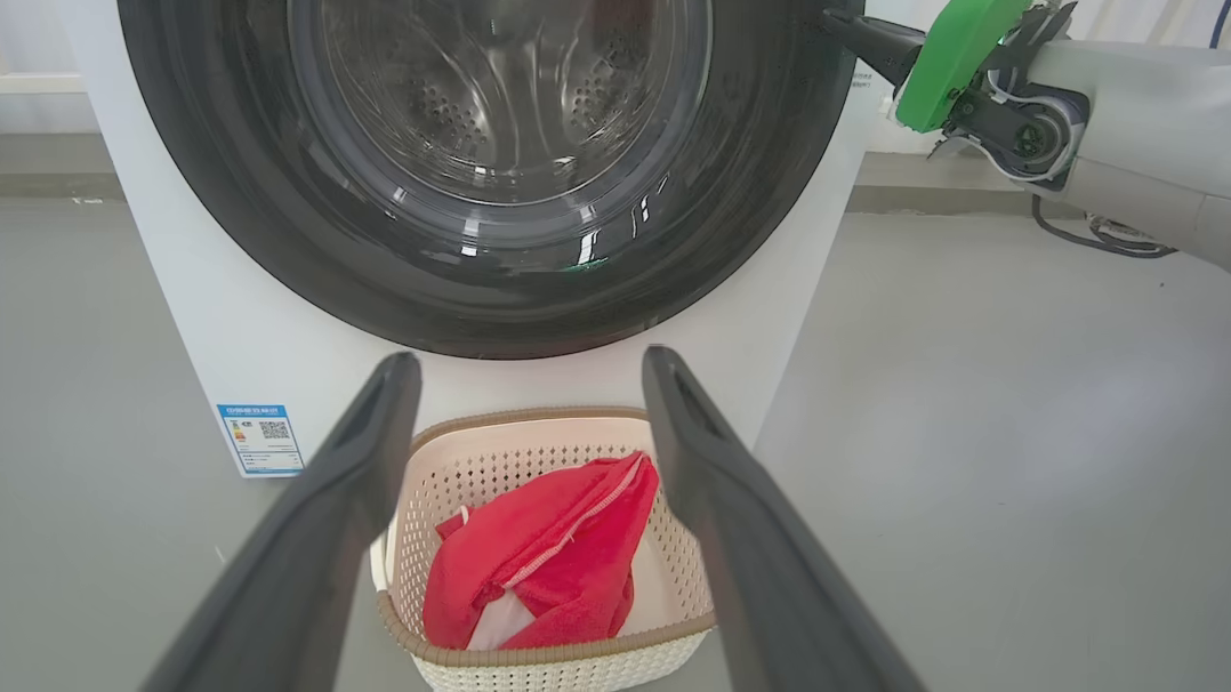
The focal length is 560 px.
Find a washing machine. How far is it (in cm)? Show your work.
Position in the image: (471, 90)
Edge pixels: (118, 173), (853, 173)
Span in the image = 853 - 118 = 735 px
Actual span: about 59.9 cm
Depth = focal length * actual span / span in the image = 560 * 59.9 / 735 = 45.6 cm
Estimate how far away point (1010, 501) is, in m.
0.69
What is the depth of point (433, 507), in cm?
58.4
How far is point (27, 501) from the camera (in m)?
0.63
